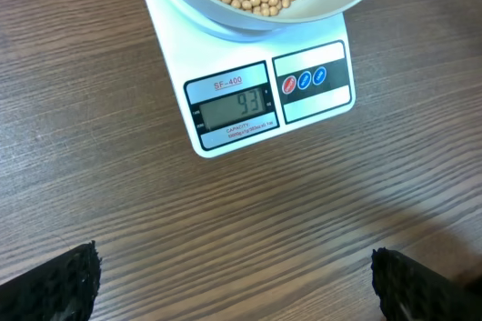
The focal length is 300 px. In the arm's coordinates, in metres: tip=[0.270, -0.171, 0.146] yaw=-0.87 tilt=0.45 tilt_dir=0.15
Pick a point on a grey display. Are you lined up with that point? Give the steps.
Grey display: pixel (241, 105)
Spot straight below the gripper: (195, 183)
Error right in the picture ≈ 0.034 m
Error up in the picture ≈ 0.064 m
Picture right, in the arm's axes = (cos(yaw), sin(yaw)) = (cos(-0.87), sin(-0.87)) = (0.645, -0.764)
Picture up, in the arm's axes = (-sin(yaw), cos(yaw)) = (0.764, 0.645)
Move = error right × picture right + error up × picture up = 0.034 × (0.645, -0.764) + 0.064 × (0.764, 0.645) = (0.071, 0.015) m
Target = tip + move = (0.270, -0.171) + (0.071, 0.015) = (0.341, -0.156) m
Length of the move = √(0.071² + 0.015²) = 0.073 m
Lined up (within 0.02 m)? 0.073 ≥ 0.02, so no
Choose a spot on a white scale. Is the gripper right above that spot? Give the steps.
White scale: pixel (262, 87)
Spot straight below the gripper: (195, 183)
Error right in the picture ≈ 0.051 m
Error up in the picture ≈ 0.079 m
Picture right, in the arm's axes = (cos(yaw), sin(yaw)) = (cos(-0.87), sin(-0.87)) = (0.645, -0.764)
Picture up, in the arm's axes = (-sin(yaw), cos(yaw)) = (0.764, 0.645)
Move = error right × picture right + error up × picture up = 0.051 × (0.645, -0.764) + 0.079 × (0.764, 0.645) = (0.093, 0.012) m
Target = tip + move = (0.270, -0.171) + (0.093, 0.012) = (0.363, -0.159) m
Length of the move = √(0.093² + 0.012²) = 0.094 m
Lined up (within 0.02 m)? 0.094 ≥ 0.02, so no
